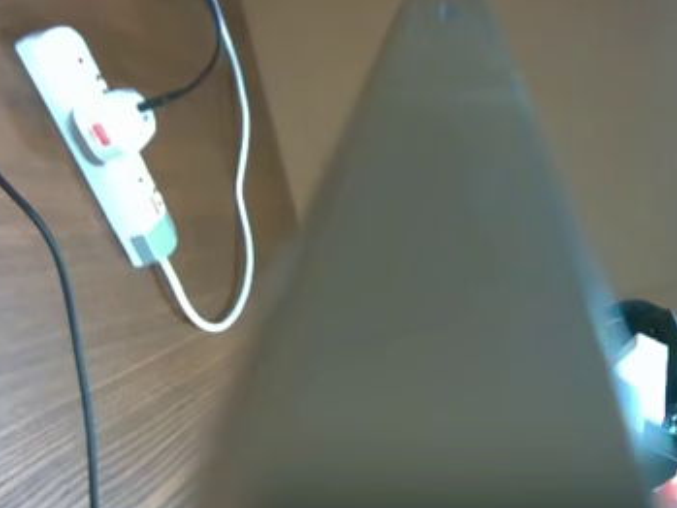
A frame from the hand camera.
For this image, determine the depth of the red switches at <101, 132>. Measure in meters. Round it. about 0.53 m
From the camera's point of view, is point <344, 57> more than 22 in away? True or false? true
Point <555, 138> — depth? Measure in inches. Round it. about 35 in
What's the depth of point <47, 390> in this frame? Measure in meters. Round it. about 0.48 m
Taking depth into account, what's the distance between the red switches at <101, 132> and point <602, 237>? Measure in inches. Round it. about 27 in
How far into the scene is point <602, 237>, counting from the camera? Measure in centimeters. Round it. about 88 cm
